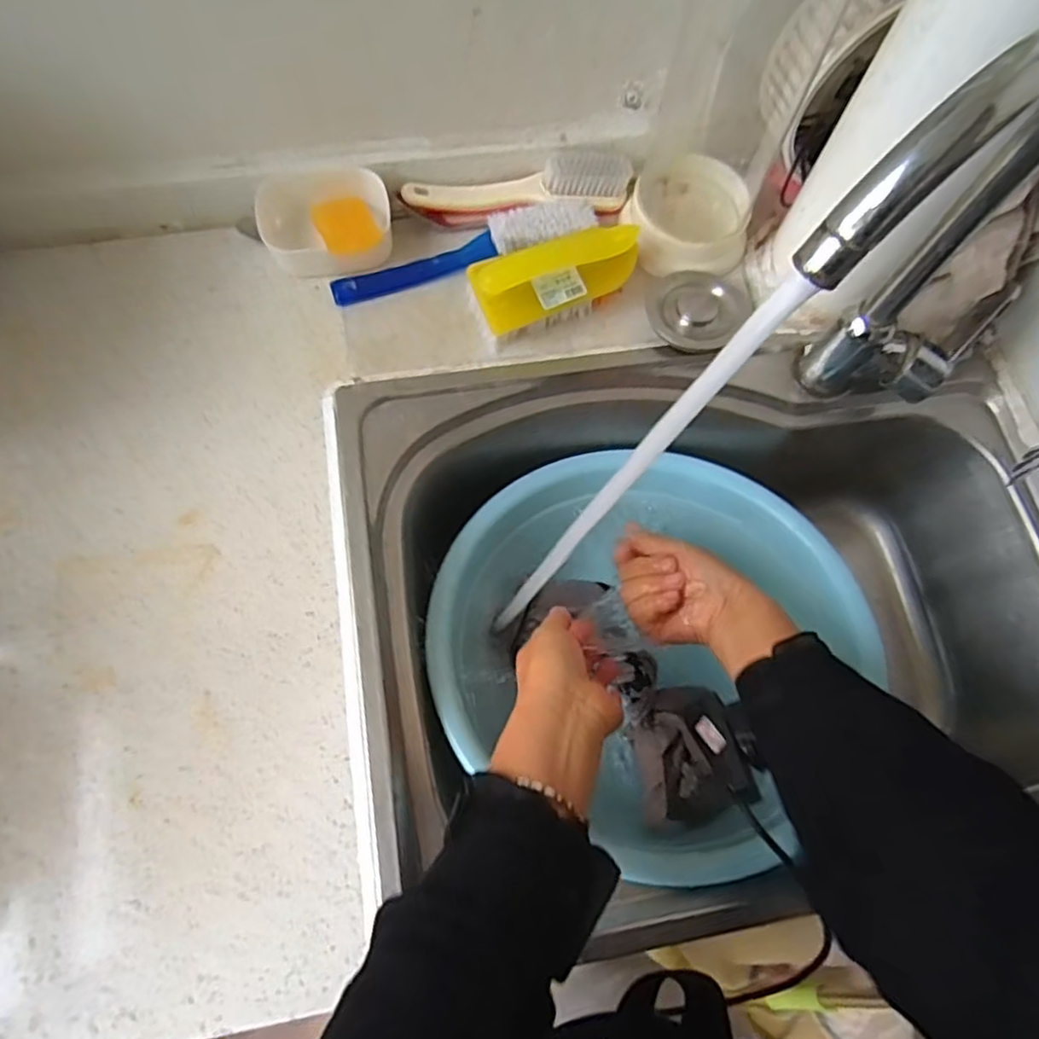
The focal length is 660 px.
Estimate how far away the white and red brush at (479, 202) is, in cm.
58.2
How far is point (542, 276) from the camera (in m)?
0.508
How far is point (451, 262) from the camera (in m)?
0.548
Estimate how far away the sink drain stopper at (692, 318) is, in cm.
55.7
